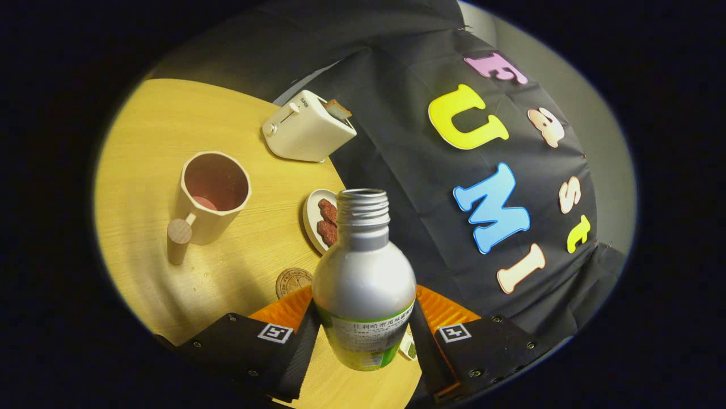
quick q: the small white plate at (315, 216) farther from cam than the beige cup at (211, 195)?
Yep
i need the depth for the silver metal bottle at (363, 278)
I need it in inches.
3.5 in
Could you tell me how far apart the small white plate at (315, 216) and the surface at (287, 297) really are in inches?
11.5 in
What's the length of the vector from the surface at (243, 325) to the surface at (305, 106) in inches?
17.2 in
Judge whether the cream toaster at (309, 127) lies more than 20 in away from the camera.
Nope
